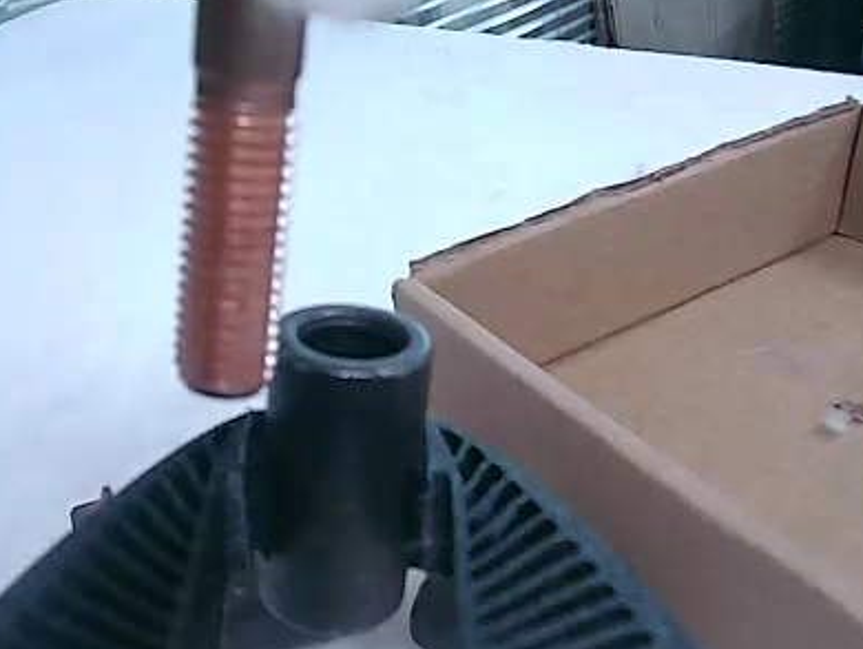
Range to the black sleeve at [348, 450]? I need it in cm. 11.4 centimeters
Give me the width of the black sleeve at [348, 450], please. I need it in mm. 22 millimeters
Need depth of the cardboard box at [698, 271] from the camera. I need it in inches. 10.6 inches
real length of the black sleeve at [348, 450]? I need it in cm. 4.1 centimeters
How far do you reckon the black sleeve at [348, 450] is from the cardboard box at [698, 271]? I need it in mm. 181 millimeters
